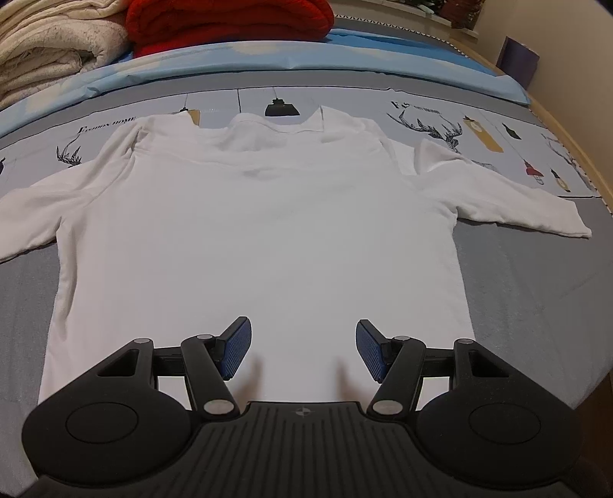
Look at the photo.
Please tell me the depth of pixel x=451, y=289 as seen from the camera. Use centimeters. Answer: 29.2
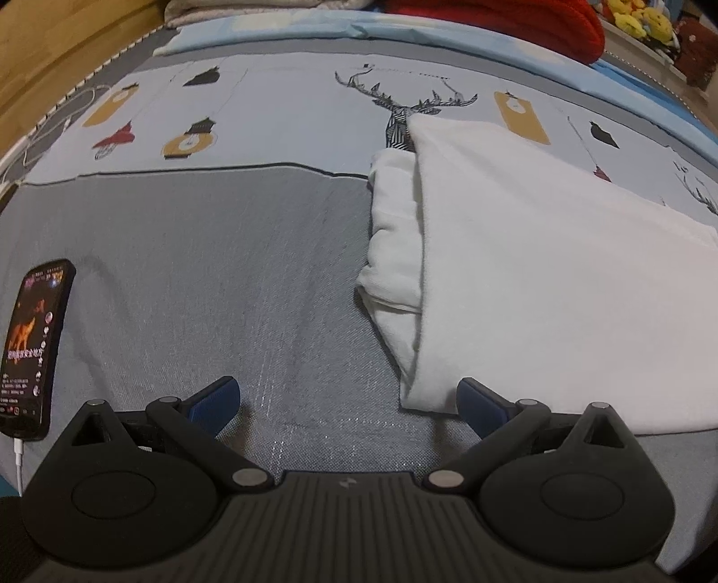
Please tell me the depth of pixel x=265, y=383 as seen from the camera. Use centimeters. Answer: 19.2
